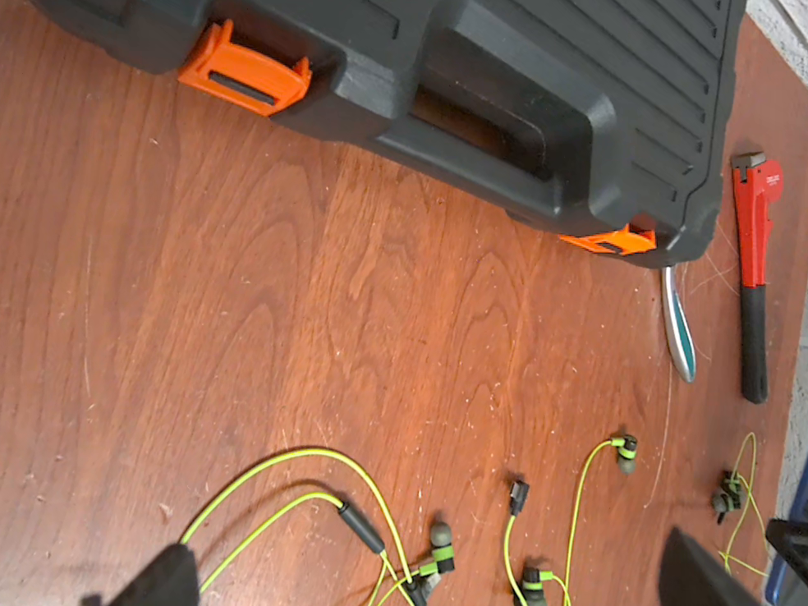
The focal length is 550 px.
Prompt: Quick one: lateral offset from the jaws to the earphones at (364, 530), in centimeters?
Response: Left 3.5 cm.

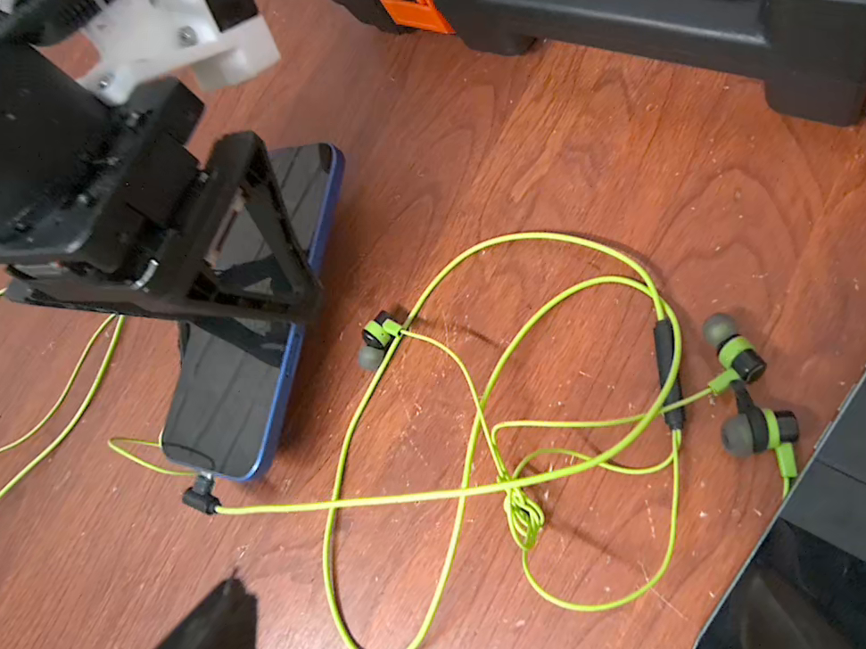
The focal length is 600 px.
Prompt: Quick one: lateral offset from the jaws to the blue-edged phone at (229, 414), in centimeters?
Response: Left 12.2 cm.

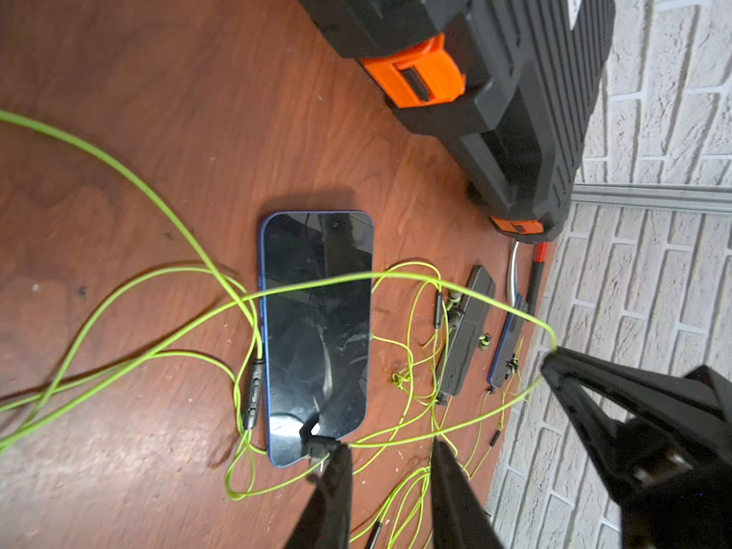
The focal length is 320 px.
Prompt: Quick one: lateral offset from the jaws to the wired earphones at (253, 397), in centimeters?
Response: Left 7.9 cm.

